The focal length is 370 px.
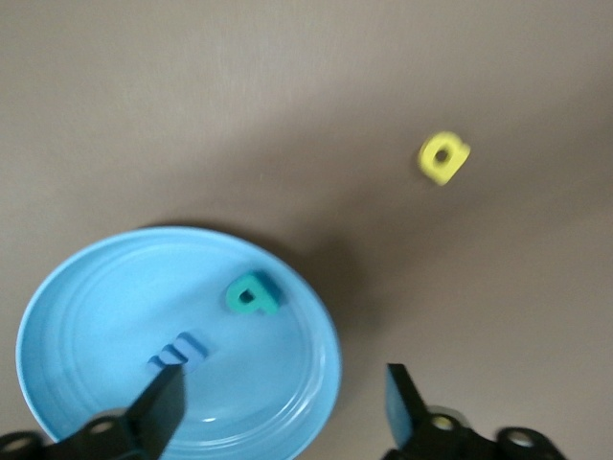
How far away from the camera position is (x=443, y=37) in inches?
8.19

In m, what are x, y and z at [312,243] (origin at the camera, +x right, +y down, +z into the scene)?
(0.002, 0.006, 0.239)

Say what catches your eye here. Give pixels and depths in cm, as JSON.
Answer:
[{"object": "blue plate", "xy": [77, 298], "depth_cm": 22.6}]

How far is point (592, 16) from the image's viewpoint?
210 millimetres

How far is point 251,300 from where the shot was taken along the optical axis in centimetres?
23.8

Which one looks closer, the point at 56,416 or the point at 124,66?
the point at 124,66

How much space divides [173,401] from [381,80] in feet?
0.630

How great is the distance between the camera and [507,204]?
0.788 feet

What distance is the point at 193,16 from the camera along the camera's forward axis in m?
0.197

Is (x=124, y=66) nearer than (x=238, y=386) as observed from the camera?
Yes

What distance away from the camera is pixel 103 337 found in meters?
0.242

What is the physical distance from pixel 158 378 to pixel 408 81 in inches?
7.76

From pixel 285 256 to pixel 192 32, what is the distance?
139 millimetres

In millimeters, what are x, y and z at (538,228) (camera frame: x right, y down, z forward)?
(154, -4, 247)

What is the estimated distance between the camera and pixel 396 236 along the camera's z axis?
242 millimetres

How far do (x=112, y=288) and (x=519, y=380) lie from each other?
0.300m

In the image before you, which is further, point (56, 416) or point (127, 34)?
point (56, 416)

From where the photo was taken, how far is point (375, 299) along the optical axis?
254 millimetres
